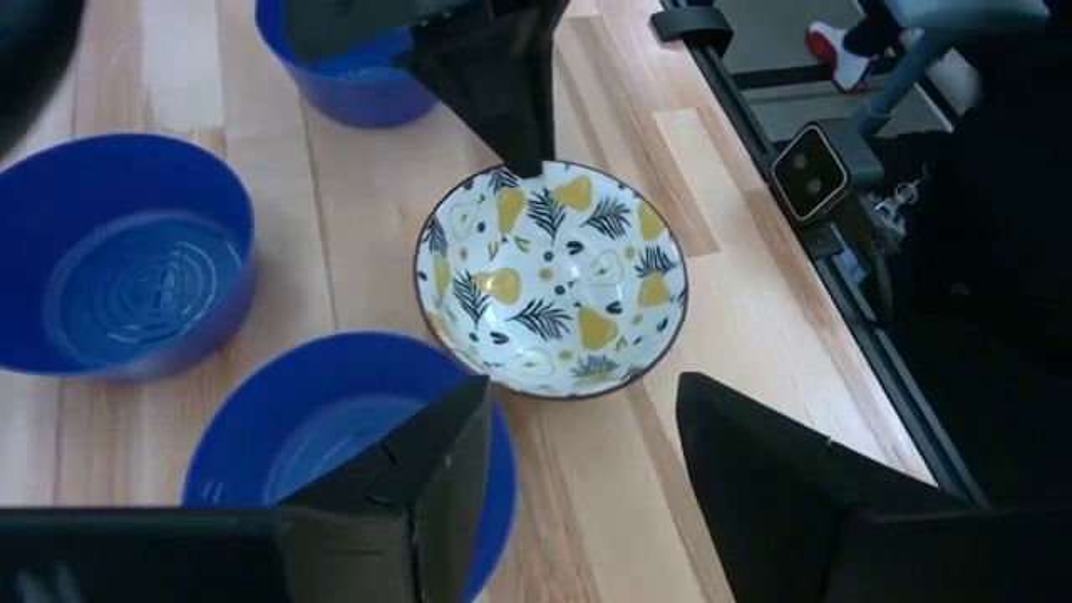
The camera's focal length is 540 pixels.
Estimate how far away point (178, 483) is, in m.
0.232
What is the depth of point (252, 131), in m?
0.320
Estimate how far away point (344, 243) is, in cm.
29.5
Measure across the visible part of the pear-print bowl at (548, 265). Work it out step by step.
Actual size ≈ 11.9 cm
Opposite edges: (416, 279), (685, 279)
Size in the image = 685 - 416 = 269 px
